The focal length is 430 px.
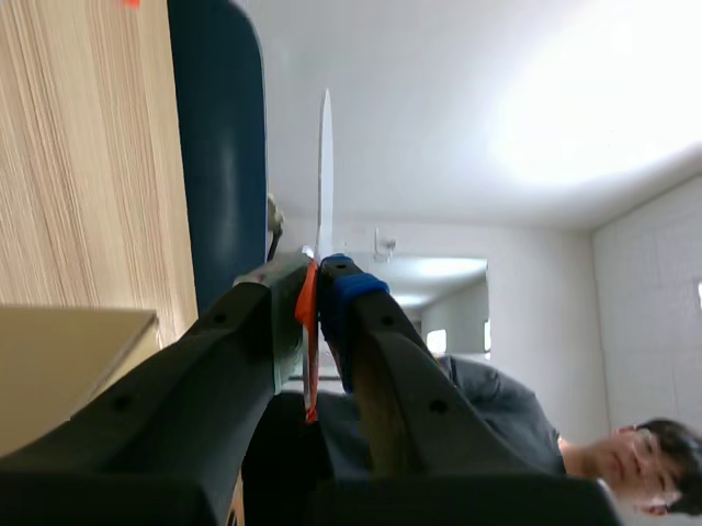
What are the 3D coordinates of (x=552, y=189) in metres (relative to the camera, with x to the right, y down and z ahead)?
(0.978, -0.359, 2.148)

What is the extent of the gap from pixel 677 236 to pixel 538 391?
1.098 m

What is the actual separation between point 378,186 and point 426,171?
11.41 inches

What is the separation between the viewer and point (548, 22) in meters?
1.164

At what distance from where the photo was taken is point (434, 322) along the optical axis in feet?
10.841

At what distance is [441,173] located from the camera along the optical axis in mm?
2062

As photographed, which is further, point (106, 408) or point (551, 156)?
point (551, 156)

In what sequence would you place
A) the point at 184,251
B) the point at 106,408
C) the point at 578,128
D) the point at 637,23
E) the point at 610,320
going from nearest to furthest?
1. the point at 106,408
2. the point at 184,251
3. the point at 637,23
4. the point at 578,128
5. the point at 610,320

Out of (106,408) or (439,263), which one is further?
(439,263)

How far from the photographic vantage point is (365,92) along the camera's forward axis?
59.24 inches

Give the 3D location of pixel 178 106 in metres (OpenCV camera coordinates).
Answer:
(-0.189, -0.162, 0.450)

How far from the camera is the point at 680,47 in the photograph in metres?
1.231

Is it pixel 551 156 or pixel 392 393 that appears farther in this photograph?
pixel 551 156

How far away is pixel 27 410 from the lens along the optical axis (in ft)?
0.419

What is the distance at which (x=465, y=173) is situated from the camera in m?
2.049

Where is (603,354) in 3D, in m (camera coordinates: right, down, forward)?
(1.452, 0.556, 2.510)

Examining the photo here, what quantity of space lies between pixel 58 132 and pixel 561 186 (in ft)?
7.288

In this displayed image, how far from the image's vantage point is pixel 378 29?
1214mm

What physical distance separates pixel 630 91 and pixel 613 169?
581 millimetres

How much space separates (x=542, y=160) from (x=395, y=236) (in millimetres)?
1020

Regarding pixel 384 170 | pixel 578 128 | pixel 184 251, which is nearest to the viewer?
pixel 184 251

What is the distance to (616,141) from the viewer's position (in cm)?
171.8

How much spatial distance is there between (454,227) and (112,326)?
2.618 metres
